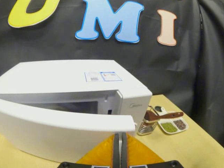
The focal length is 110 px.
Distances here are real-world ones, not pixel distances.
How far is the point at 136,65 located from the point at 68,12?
0.519 m

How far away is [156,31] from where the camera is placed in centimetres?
59.9

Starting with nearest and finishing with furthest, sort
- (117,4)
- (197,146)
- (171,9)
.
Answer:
(197,146) → (117,4) → (171,9)

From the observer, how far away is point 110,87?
0.240 metres

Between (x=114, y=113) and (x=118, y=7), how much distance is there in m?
0.606

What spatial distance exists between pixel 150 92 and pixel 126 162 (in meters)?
0.192

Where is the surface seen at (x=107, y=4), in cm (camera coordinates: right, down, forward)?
(-3.5, -48.7, 45.7)

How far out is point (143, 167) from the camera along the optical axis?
0.059 m

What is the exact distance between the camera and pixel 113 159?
79 mm

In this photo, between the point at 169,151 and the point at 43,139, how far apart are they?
0.439 meters

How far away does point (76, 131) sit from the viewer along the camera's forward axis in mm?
131

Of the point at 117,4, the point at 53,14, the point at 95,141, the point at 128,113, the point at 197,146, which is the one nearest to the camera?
the point at 95,141

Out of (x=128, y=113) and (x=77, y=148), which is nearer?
(x=77, y=148)

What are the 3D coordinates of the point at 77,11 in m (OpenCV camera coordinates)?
(-0.181, -0.418, 0.432)

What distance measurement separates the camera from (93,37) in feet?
1.721

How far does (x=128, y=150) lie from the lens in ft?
0.312

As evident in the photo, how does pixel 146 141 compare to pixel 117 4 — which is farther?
pixel 117 4

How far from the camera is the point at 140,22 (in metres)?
0.552

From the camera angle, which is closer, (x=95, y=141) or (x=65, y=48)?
(x=95, y=141)

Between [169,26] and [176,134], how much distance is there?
2.476ft

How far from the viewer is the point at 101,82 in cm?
26.0

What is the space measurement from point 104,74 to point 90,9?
0.437m

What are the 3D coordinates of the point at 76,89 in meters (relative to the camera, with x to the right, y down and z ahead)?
(-0.070, 0.013, 0.216)
